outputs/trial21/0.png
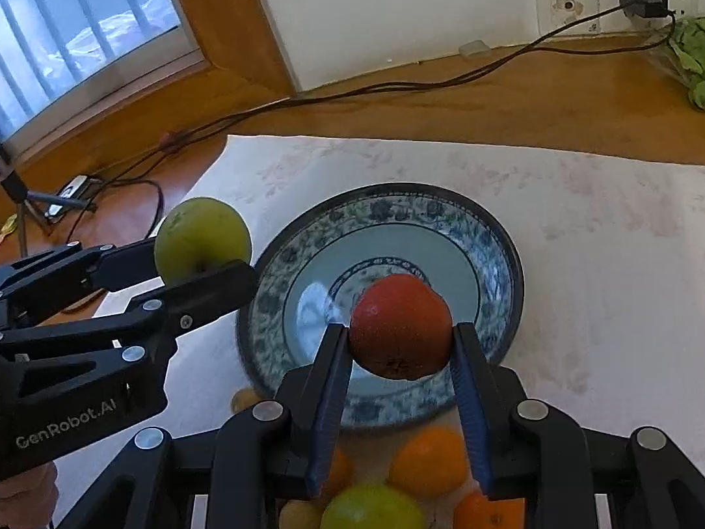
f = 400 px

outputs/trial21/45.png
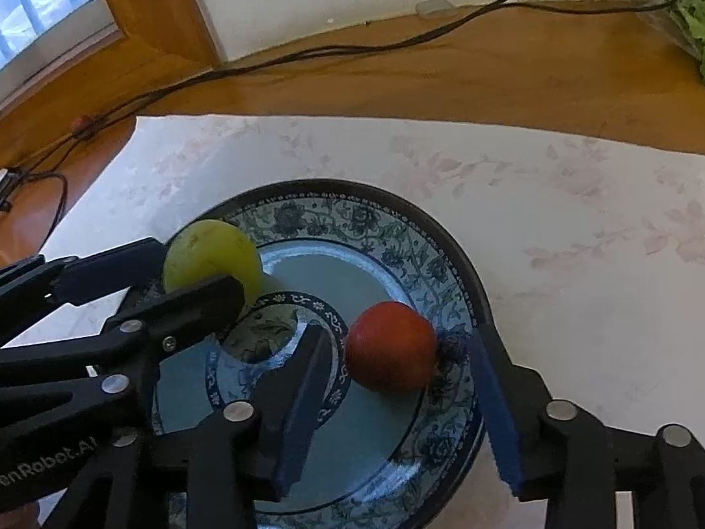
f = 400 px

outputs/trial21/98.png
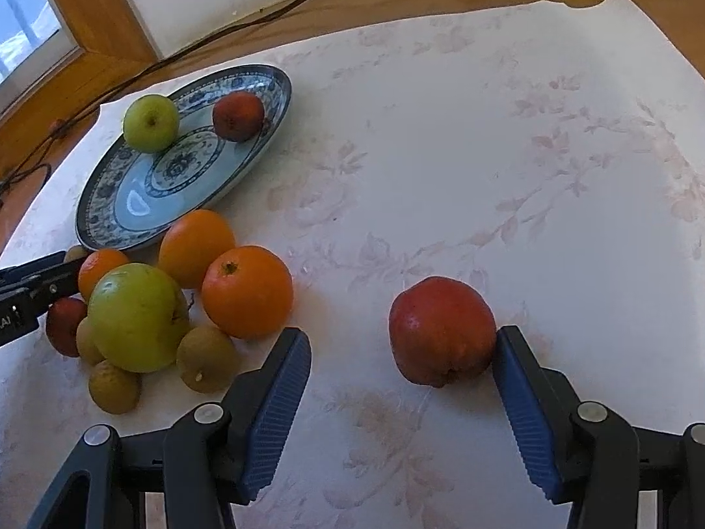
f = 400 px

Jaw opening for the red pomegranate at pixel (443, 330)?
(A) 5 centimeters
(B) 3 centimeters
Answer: (B) 3 centimeters
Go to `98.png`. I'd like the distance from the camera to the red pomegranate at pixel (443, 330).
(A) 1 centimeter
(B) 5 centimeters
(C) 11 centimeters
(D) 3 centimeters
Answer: (C) 11 centimeters
